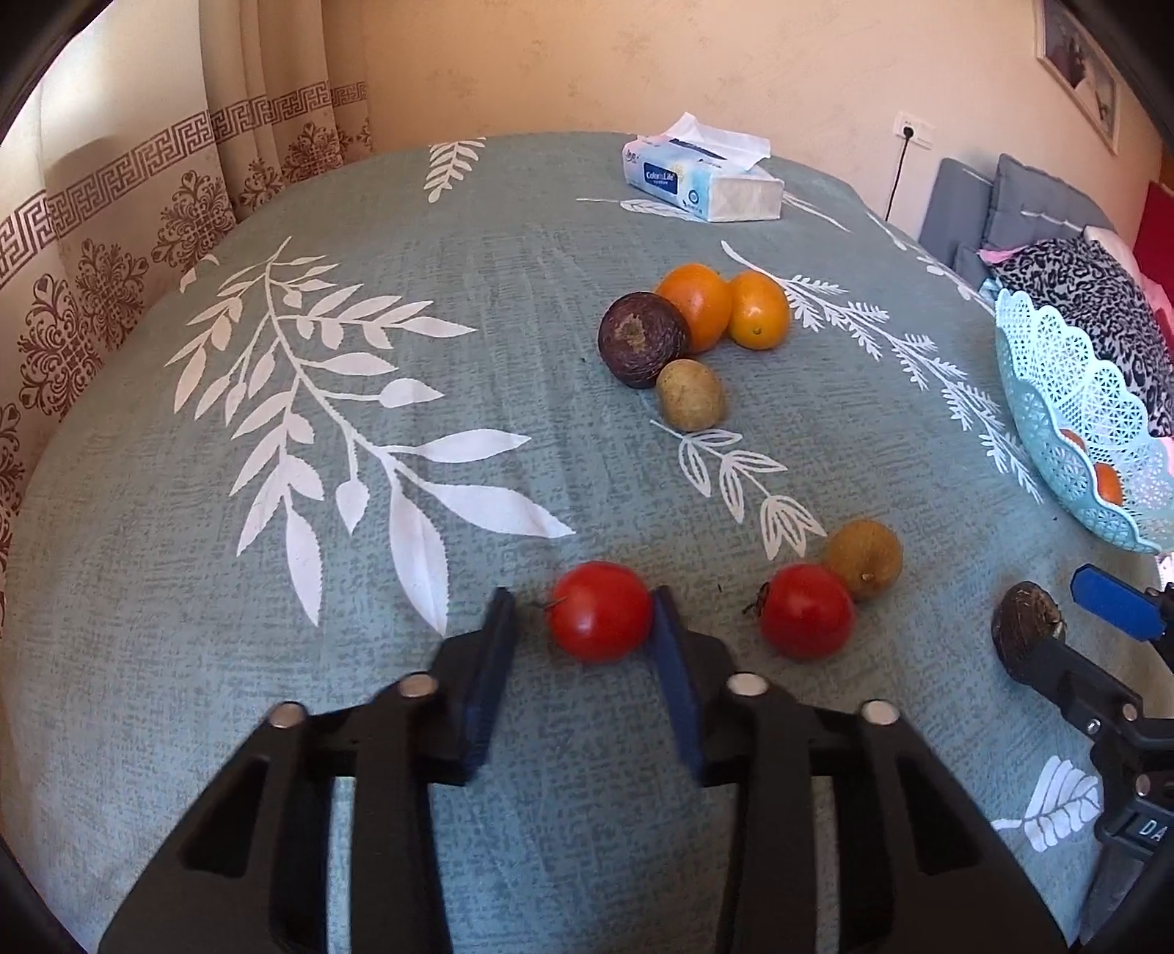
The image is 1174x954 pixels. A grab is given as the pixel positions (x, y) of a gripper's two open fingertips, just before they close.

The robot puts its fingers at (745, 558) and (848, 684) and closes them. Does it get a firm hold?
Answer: Yes

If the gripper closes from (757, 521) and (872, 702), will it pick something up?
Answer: Yes

